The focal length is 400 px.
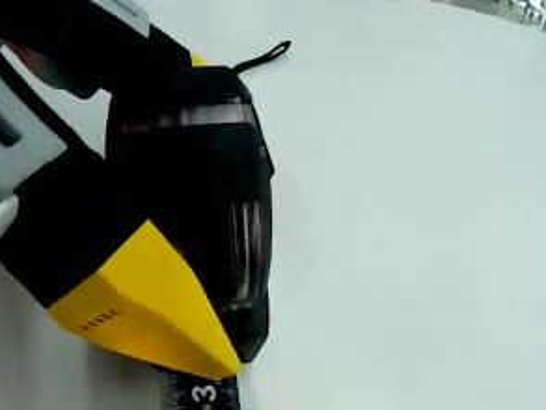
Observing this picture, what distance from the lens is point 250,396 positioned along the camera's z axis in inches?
5.05

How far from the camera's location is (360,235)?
0.604ft

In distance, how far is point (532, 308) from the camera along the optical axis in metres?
0.17

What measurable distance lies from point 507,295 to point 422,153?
0.10m

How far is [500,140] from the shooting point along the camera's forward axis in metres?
0.26

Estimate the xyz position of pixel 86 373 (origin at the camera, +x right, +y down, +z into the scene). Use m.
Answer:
(-0.069, 0.063, 0.125)

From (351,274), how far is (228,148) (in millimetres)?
95

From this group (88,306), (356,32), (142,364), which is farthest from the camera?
(356,32)

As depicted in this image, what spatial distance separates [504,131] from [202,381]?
0.940 ft

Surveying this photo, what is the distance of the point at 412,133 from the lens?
0.25 meters

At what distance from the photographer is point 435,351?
0.15 meters

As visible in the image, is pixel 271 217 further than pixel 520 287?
No

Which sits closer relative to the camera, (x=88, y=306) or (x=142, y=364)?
(x=88, y=306)

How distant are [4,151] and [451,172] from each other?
23.0 centimetres

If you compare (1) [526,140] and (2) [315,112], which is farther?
(1) [526,140]

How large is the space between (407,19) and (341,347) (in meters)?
0.41

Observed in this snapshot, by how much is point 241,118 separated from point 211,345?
0.06 metres

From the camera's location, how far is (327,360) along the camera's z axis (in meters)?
0.14

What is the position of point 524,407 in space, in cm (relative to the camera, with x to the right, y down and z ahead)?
(11.5, 8.2, 13.1)

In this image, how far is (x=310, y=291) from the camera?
16.1 cm

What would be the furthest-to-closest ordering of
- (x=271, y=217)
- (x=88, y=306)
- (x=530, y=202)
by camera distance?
(x=530, y=202) > (x=271, y=217) > (x=88, y=306)

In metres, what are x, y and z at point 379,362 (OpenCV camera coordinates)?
(0.043, 0.060, 0.142)

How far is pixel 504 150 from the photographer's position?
0.26 m
